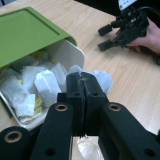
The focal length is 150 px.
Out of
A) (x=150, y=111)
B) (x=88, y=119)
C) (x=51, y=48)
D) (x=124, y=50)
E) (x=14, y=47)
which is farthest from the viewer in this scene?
(x=124, y=50)

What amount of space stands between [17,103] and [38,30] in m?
0.13

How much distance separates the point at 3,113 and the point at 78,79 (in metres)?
0.22

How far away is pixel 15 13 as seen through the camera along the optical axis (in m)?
0.26

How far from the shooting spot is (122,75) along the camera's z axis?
14.83 inches

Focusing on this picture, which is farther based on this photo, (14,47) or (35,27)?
(35,27)

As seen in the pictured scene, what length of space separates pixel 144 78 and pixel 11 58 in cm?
32.2

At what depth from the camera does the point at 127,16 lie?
1.191 ft

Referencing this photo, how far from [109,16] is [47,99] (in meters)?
0.44

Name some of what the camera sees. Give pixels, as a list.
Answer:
- white tea bag [98,78]

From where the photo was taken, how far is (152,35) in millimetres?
389

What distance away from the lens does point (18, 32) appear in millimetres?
227

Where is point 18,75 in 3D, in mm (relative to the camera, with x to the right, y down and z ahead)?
(-112, -8, 252)

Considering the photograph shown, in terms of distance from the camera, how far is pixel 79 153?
0.25m

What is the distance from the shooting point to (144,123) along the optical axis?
305mm

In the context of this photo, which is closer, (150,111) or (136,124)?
(136,124)

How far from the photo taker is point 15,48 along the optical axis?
201 millimetres

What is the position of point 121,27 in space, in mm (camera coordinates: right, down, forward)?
(118, -152, 434)
